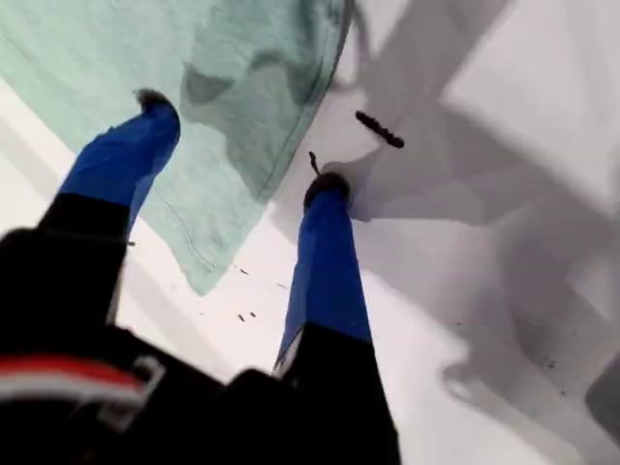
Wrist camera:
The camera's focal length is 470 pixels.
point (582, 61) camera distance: 11 centimetres
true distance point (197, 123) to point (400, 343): 12 centimetres
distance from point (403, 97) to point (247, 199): 8 centimetres
